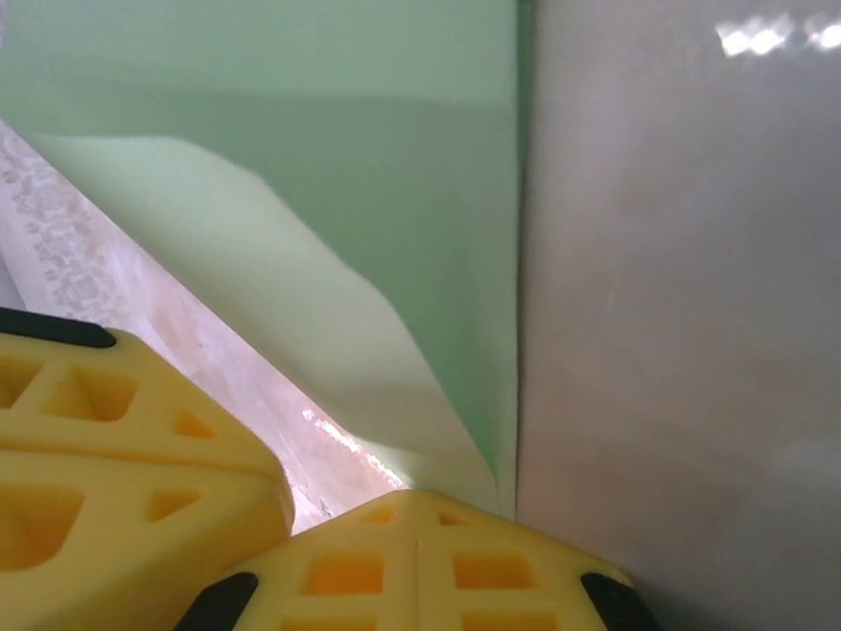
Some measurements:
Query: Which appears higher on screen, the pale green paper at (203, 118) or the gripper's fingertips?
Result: the pale green paper at (203, 118)
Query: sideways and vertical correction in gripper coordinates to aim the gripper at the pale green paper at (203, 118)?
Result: left by 0.038 metres, up by 0.065 metres
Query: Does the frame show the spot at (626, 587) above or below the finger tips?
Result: below
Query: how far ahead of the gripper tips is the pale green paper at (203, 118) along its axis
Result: 0.026 metres
